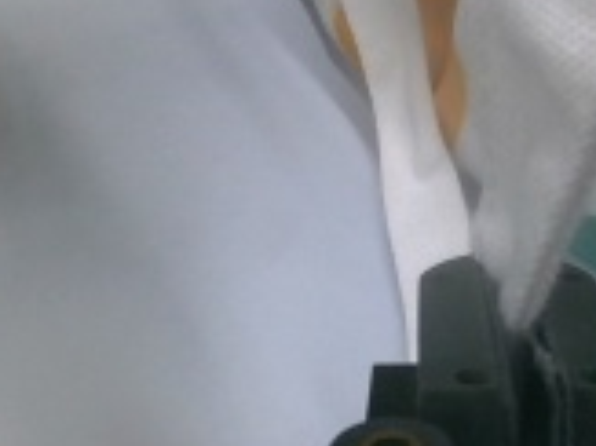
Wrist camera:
> Give me the depth of the surface at (575, 338). Answer in inches. Reply in plain English.
The surface at (575, 338) sits 3.3 in from the camera.
> I want to know how far the surface at (188, 360) is from the camera. Answer in inches. Reply in plain English.
Looking through the camera, the surface at (188, 360) is about 9.5 in away.
> What's the depth to the surface at (393, 67)? Answer in inches. Reply in plain English.
Measured from the camera, the surface at (393, 67) is 9.9 in away.
